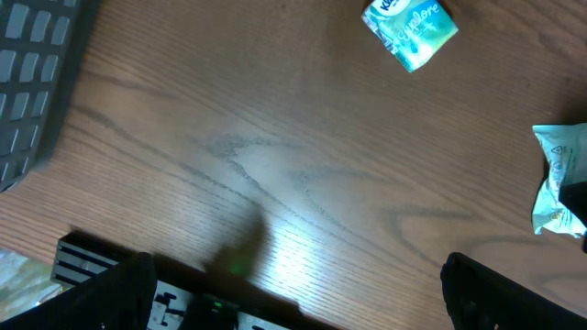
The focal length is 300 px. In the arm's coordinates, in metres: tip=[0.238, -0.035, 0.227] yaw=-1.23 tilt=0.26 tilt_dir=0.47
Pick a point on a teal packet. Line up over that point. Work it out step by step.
Teal packet: at (413, 26)
Where the gripper would land: (301, 152)
Error right in the picture ≈ 0.099 m
Error up in the picture ≈ 0.125 m
Picture right, in the arm's axes = (cos(yaw), sin(yaw)) = (cos(-1.23), sin(-1.23)) = (0.334, -0.942)
Picture up, in the arm's axes = (-sin(yaw), cos(yaw)) = (0.942, 0.334)
Move = error right × picture right + error up × picture up = 0.099 × (0.334, -0.942) + 0.125 × (0.942, 0.334) = (0.151, -0.052) m
Goal = tip + move = (0.238, -0.035) + (0.151, -0.052) = (0.389, -0.087) m
Length of the move = √(0.151² + (-0.052)²) = 0.160 m
Already lined up (within 0.02 m)? 0.160 ≥ 0.02, so no
